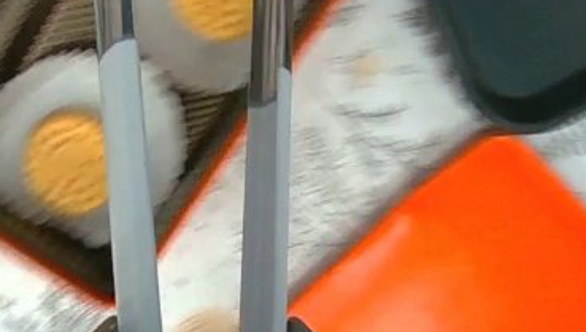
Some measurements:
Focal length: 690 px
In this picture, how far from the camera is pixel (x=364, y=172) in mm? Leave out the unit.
354
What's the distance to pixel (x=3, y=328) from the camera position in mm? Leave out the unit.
343
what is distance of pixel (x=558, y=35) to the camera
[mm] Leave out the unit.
354
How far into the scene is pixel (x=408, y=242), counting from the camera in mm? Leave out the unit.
362
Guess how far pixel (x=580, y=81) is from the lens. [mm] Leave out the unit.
351
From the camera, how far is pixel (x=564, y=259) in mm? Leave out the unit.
375
